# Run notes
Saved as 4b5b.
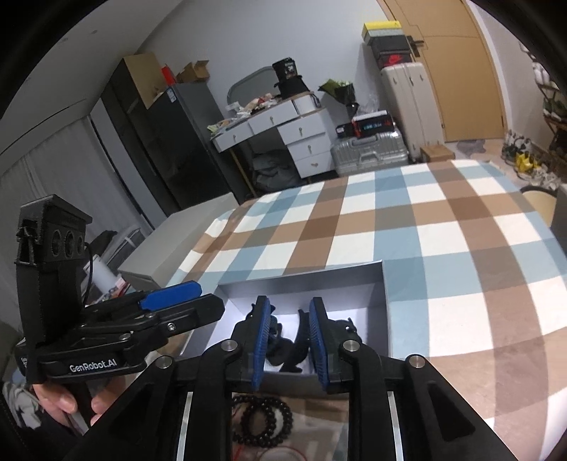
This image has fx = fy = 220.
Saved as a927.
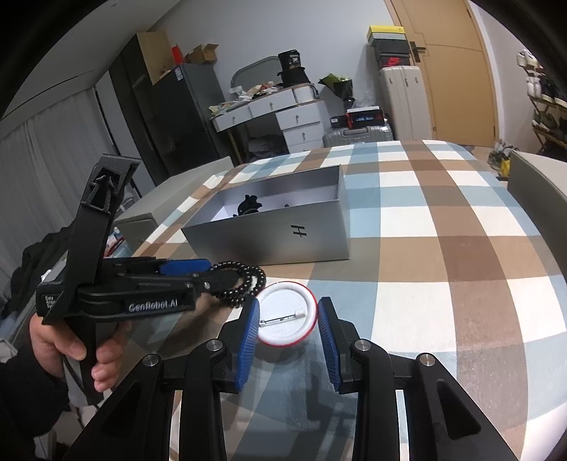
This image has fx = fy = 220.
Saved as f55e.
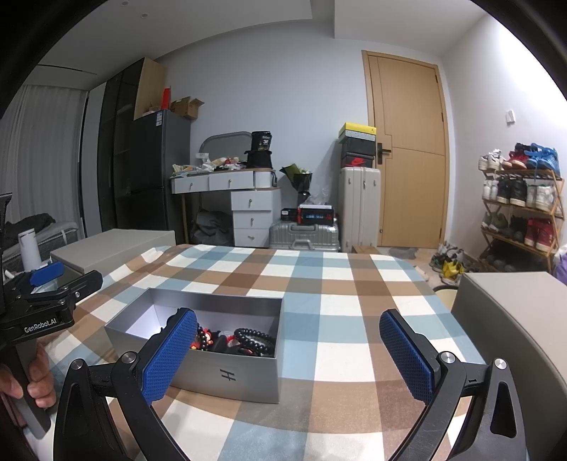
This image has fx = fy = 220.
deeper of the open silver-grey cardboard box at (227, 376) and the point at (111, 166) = the point at (111, 166)
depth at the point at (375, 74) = 1.567 meters
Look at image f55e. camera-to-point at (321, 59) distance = 1.601 meters
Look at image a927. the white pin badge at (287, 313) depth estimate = 0.122 meters
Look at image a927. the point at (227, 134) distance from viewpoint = 1.893 meters
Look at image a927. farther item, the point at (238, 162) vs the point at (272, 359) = the point at (238, 162)
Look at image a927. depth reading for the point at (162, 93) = 1.521 meters
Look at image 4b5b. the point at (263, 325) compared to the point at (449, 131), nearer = the point at (263, 325)
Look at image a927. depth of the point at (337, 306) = 0.167 meters
